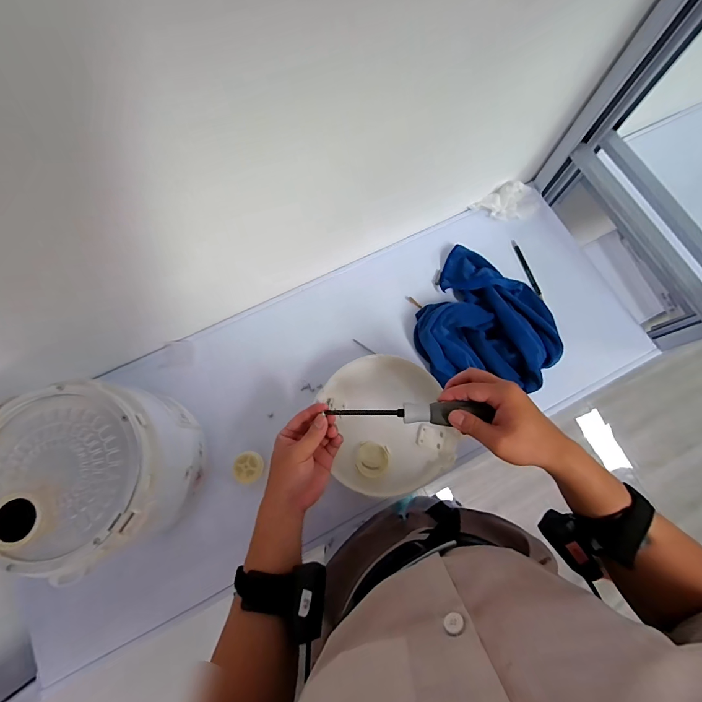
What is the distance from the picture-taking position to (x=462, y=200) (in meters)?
0.717

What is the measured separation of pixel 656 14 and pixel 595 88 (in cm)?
9.8

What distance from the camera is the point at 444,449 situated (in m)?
0.537

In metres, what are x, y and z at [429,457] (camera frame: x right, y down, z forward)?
(0.121, 0.163, 0.538)

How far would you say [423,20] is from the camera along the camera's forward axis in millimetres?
537

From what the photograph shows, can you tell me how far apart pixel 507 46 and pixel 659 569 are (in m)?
0.696

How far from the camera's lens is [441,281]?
2.123 feet

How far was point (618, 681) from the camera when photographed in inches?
7.72

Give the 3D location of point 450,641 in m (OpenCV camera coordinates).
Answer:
(0.075, 0.217, 0.260)

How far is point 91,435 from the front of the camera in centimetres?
38.7

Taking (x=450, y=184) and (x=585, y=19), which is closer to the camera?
(x=585, y=19)

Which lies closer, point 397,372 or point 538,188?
point 397,372

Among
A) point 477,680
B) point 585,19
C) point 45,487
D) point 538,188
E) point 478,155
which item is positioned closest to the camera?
point 477,680

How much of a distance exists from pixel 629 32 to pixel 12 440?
902 mm

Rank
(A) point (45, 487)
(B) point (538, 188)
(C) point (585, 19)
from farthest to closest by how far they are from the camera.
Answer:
(B) point (538, 188)
(C) point (585, 19)
(A) point (45, 487)

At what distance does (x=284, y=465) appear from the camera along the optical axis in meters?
0.424

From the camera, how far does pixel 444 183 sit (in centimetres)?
70.8

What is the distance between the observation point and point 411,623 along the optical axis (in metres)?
0.288

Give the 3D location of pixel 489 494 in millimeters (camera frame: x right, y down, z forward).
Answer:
(614, 637, 1549)

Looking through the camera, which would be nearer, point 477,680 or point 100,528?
point 477,680

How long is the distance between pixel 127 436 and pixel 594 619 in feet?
1.450

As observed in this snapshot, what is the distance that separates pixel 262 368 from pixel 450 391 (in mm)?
312

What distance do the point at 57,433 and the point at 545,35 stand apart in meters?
0.806
